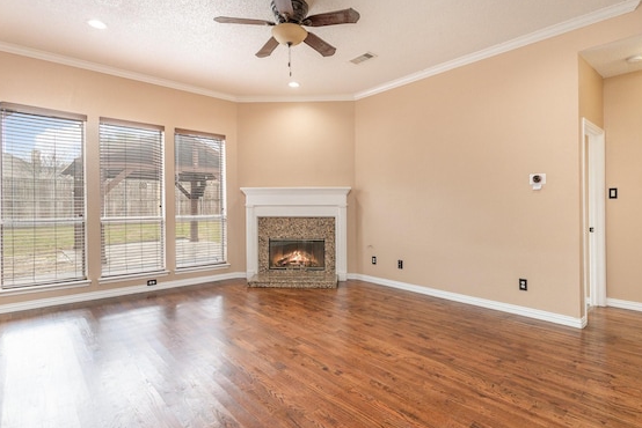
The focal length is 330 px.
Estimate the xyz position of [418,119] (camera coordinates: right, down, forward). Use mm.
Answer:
(1377, -1324, 4645)

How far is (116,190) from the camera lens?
4.53 m

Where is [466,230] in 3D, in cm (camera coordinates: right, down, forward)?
(183, 21, 415)

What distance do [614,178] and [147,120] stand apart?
6.10 meters

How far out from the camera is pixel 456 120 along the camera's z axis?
166 inches

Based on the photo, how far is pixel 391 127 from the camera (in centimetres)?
501

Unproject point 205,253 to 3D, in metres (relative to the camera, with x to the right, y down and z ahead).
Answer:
(-1.86, 0.65, 5.37)

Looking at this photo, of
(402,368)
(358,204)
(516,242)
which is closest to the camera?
(402,368)

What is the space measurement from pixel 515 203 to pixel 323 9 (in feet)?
9.39

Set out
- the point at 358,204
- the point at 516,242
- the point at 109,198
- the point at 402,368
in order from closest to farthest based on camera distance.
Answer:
the point at 402,368, the point at 516,242, the point at 109,198, the point at 358,204

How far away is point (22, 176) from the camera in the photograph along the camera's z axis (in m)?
3.92

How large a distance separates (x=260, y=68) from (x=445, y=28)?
230 cm

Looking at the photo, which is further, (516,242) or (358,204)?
(358,204)

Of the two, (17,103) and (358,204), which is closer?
(17,103)

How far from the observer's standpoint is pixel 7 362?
264cm

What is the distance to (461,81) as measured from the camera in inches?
164

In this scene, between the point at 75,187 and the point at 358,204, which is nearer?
the point at 75,187

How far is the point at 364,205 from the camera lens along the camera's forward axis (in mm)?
5440

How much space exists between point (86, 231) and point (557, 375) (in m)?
5.20

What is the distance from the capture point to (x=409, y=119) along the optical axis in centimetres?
476

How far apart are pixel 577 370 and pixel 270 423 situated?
2.27m

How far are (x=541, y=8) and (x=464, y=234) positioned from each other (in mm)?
2441

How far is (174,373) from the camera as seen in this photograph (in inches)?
97.0
